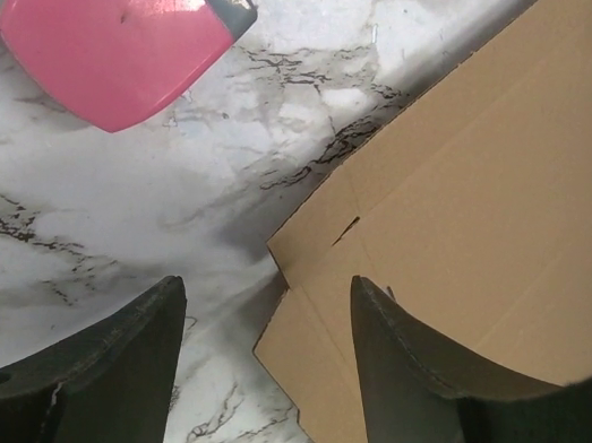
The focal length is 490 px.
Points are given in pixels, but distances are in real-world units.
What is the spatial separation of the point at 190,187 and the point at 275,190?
31mm

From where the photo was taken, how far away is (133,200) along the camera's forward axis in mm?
145

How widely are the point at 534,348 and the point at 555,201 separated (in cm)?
9.9

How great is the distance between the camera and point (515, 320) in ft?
0.937

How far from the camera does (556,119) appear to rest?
0.814 feet

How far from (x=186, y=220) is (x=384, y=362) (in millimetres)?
82

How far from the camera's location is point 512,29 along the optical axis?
20.1 cm

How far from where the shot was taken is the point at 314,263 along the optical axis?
0.581 ft

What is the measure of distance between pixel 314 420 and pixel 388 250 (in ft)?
0.251

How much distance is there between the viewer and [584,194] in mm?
289

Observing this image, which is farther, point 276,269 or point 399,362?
point 276,269

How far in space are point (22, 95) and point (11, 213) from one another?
0.101 ft

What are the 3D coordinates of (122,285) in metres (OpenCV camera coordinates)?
(-0.053, 0.020, 0.150)

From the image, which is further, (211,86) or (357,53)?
(357,53)

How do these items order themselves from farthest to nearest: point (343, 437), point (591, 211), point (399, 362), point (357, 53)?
point (591, 211)
point (343, 437)
point (357, 53)
point (399, 362)

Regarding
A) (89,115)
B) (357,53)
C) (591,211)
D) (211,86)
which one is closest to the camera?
(89,115)

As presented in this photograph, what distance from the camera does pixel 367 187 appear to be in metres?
0.182

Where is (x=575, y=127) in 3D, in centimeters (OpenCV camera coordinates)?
(14.8, -5.0, 26.1)

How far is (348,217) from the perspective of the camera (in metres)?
0.181

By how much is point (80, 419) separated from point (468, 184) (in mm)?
191

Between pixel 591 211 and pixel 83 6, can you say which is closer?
pixel 83 6

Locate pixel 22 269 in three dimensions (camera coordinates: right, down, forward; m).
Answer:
(-0.075, 0.013, 0.133)

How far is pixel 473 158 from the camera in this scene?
21.9 cm
